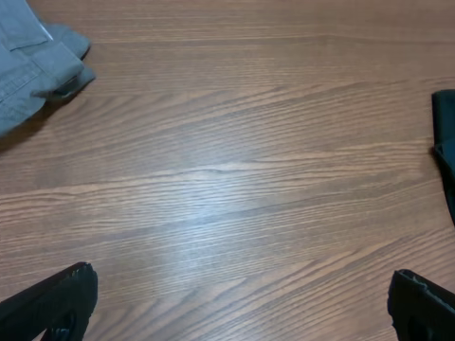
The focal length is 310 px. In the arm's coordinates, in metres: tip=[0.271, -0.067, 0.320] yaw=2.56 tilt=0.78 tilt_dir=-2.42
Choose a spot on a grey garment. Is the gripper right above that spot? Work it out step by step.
Grey garment: at (12, 66)
Spot straight below the gripper: (175, 266)
Gap right in the picture ~ -0.198 m
Gap up in the picture ~ 0.208 m
Picture right, in the arm's axes = (cos(yaw), sin(yaw)) = (cos(2.56), sin(2.56)) = (-0.836, 0.549)
Picture up, in the arm's axes = (-sin(yaw), cos(yaw)) = (-0.549, -0.836)
Move = gap right * picture right + gap up * picture up = -0.198 * (-0.836, 0.549) + 0.208 * (-0.549, -0.836) = (0.051, -0.283) m
Goal = tip + move = (0.271, -0.067) + (0.051, -0.283) = (0.322, -0.350) m
Length of the move = sqrt(0.051**2 + (-0.283)**2) = 0.288 m
Lined up (within 0.02 m)? 0.288 >= 0.02, so no
